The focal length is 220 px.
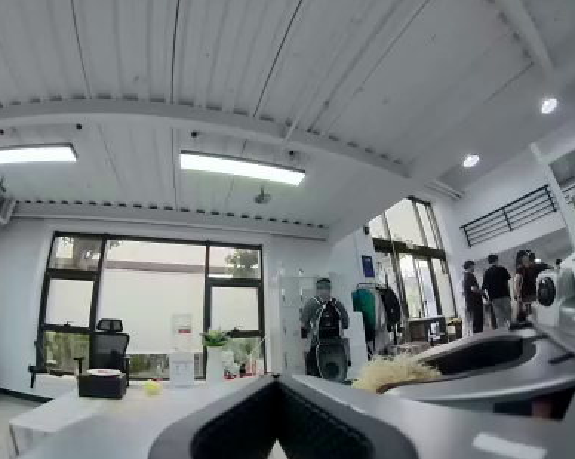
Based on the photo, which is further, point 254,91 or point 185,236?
point 185,236

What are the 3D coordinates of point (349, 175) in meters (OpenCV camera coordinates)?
(0.802, -0.720, 2.902)

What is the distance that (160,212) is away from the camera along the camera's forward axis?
319.3 cm

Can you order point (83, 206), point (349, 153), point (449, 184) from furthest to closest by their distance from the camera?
point (449, 184) → point (83, 206) → point (349, 153)

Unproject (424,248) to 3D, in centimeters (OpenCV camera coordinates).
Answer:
(415.8, 45.7, 621.3)

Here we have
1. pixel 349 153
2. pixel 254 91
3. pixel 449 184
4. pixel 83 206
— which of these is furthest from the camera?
pixel 449 184

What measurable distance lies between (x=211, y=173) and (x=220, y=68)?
1.34m

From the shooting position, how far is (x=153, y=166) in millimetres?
2407

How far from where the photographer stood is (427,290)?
5559 mm

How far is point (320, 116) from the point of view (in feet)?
6.81

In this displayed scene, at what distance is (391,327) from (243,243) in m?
3.12

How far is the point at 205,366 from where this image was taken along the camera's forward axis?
110.17 inches

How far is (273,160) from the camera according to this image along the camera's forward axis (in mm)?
2557

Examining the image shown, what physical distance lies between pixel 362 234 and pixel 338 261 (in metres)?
1.00

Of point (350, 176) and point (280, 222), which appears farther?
point (280, 222)

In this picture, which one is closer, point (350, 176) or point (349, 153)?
point (349, 153)

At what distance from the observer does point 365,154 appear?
247.5 centimetres

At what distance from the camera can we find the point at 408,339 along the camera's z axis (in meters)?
3.72

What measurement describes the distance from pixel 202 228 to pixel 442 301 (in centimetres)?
674.4

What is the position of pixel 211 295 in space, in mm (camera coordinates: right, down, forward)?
(-1231, 1043, 3343)

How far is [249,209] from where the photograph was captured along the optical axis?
353.4cm

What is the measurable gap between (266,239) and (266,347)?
185.5cm

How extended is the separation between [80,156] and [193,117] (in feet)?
5.13
